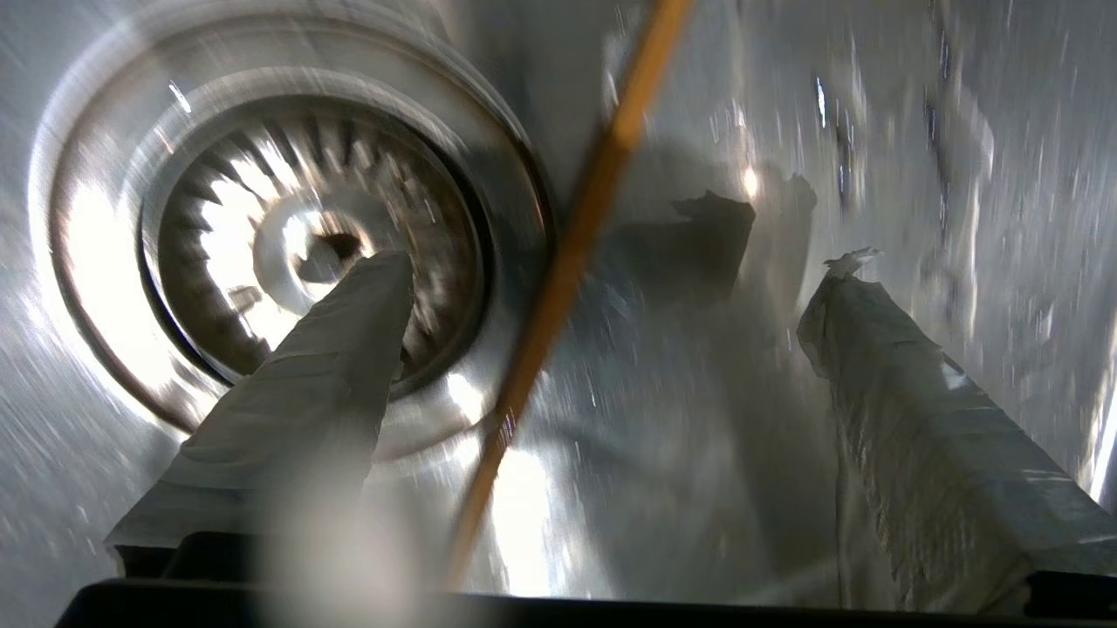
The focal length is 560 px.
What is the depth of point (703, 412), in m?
0.176
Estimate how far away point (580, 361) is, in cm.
16.7
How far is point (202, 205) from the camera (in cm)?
14.5
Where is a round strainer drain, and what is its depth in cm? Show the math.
Position in the image: (308, 184)
Edge pixels: (157, 233), (479, 248)
Size in pixels = sqrt((479 - 157)^2 + (248 - 233)^2) = 322 px
True size ≈ 8.4 cm
Depth = focal length * true size / size in pixels = 560 * 8.4 / 322 = 14.6 cm
